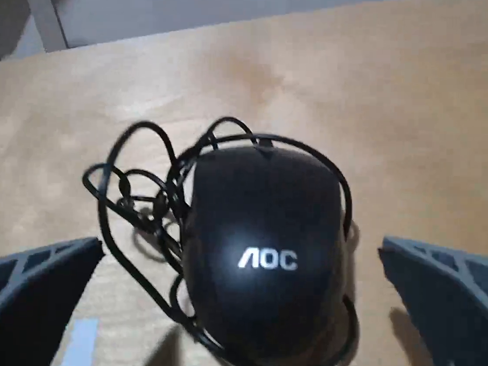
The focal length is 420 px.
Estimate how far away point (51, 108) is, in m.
0.326
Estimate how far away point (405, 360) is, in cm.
13.1
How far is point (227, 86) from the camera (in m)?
0.317
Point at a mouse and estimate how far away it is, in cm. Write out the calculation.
Location: (263, 224)
Edges: (181, 256), (344, 250)
Size in pixels = √((344 − 181)² + (256 − 250)²) = 163 px
True size ≈ 5.1 cm
Depth = focal length × true size / size in pixels = 420 × 5.1 / 163 = 13.1 cm
